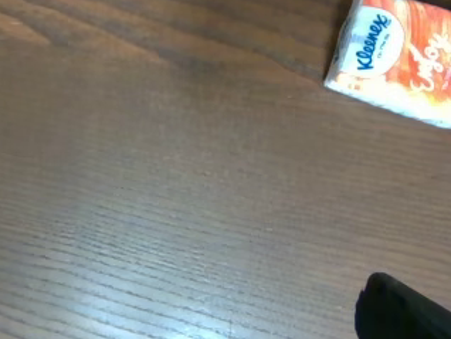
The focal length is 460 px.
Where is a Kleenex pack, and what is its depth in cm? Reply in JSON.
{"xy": [421, 58], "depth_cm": 22.9}
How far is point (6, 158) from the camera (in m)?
0.284
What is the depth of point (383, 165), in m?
0.260
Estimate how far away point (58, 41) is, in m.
0.280
